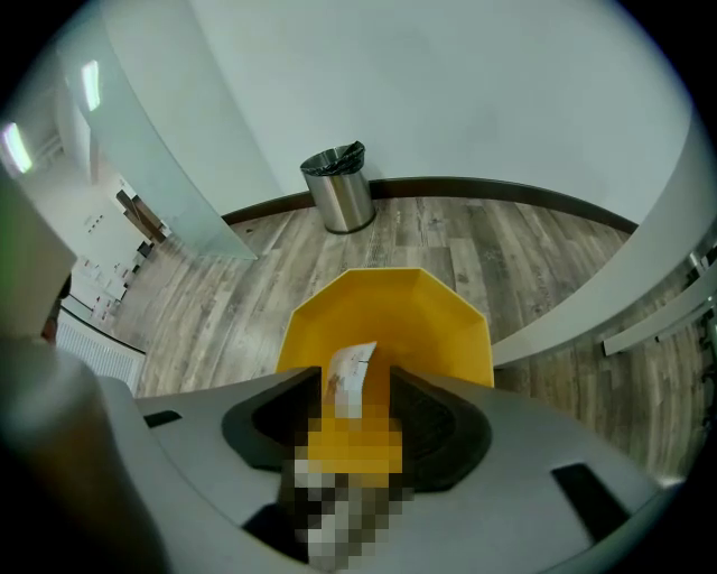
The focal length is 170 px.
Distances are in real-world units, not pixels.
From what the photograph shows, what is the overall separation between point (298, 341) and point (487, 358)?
0.695 ft

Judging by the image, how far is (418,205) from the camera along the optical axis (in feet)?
2.31

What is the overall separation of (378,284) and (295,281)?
1.570 ft

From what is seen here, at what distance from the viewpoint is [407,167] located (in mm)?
645

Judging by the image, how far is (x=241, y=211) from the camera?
98.4cm

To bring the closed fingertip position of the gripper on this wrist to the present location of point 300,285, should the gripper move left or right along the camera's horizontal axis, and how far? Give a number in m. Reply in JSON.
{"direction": "left", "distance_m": 0.196}

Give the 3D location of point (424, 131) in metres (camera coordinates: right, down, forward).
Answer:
(0.269, -0.595, 0.502)

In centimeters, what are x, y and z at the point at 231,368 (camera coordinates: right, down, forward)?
(-44.5, 30.5, 48.7)

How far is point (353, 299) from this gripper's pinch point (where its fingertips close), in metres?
0.13

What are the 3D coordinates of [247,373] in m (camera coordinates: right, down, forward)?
(-0.360, 0.301, 0.465)

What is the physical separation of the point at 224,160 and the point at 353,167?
83.1 cm

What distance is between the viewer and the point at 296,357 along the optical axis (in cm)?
19.5

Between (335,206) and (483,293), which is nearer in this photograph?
(483,293)

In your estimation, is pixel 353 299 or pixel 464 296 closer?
pixel 353 299

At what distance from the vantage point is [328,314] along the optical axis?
231mm

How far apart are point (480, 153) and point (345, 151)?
55.9cm

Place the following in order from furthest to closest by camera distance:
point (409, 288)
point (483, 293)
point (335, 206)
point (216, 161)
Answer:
point (216, 161) → point (335, 206) → point (483, 293) → point (409, 288)

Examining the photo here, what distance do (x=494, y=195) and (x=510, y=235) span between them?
261 mm

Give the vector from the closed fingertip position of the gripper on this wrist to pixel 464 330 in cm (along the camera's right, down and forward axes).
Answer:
(13.3, 0.1, 6.5)

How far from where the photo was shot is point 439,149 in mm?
545

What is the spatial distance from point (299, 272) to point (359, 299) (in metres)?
0.47

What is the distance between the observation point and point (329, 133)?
574 mm

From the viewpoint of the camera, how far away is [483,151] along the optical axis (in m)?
0.49

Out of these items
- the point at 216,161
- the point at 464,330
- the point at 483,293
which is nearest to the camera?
the point at 464,330

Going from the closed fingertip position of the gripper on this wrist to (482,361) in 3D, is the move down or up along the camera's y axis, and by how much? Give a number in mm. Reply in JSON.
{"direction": "down", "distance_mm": 24}

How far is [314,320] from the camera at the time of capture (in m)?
0.22

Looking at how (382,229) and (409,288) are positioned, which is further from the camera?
(382,229)
